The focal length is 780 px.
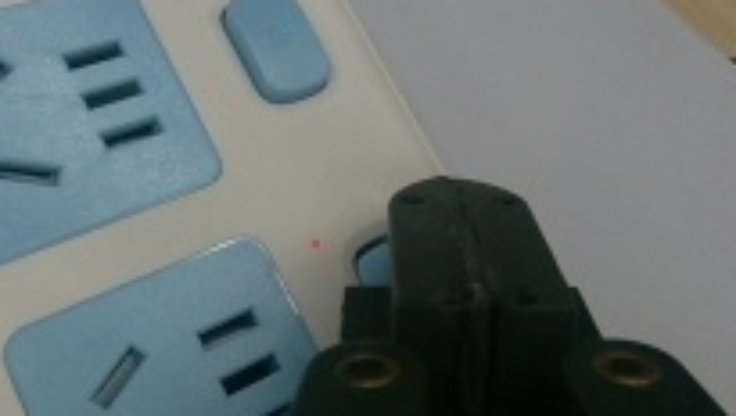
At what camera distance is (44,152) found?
3.96 inches

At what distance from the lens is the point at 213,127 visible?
0.109 m

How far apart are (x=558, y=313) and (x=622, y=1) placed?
0.134 metres

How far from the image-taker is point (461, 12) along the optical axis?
170 mm

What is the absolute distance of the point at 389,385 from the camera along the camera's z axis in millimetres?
69

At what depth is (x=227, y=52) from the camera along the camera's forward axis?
11.4 centimetres

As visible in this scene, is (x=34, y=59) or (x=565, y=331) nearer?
(x=565, y=331)

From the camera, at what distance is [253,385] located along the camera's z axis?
98 millimetres

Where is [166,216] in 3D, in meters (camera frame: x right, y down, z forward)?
(-0.026, 0.001, 0.102)

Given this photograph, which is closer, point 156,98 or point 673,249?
point 156,98

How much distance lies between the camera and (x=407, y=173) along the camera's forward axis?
116 mm

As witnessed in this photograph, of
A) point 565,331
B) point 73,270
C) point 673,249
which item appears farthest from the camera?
point 673,249

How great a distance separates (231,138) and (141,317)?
0.092 ft

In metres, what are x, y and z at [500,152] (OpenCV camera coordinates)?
(0.027, -0.011, 0.160)

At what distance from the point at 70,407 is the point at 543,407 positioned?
54 mm

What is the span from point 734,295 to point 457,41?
0.080 m

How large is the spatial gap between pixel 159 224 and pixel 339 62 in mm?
38

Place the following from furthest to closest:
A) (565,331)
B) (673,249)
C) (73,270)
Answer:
1. (673,249)
2. (73,270)
3. (565,331)

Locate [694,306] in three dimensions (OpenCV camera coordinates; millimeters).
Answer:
(68, 20, 160)

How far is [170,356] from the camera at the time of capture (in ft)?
0.316

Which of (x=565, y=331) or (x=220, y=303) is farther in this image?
(x=220, y=303)

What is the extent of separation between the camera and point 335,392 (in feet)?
0.223
